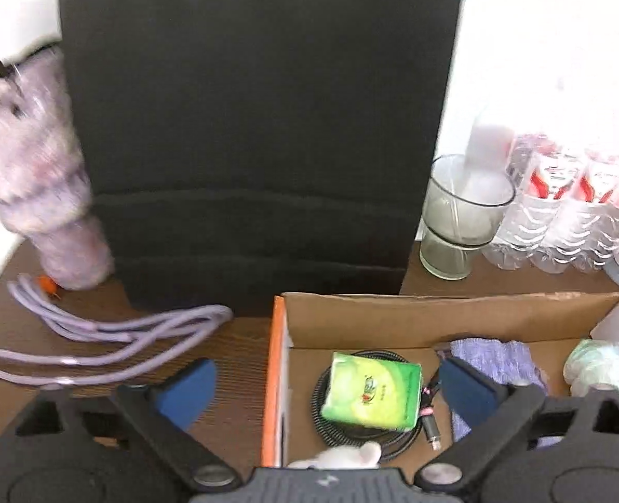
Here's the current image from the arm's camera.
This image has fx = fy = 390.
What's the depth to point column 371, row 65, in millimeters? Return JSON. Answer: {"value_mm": 197}
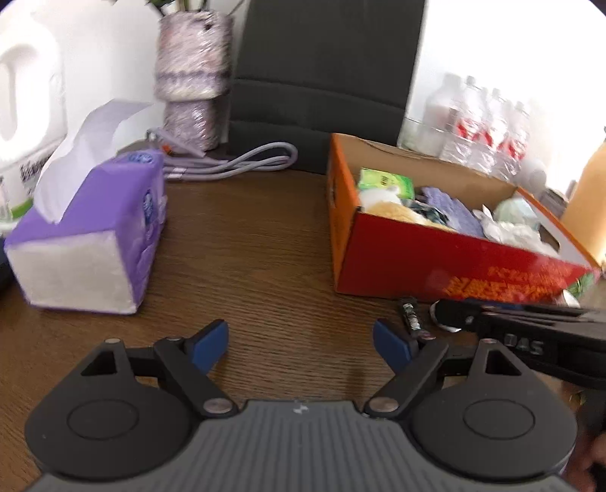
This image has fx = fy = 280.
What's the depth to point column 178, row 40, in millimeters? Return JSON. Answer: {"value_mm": 294}
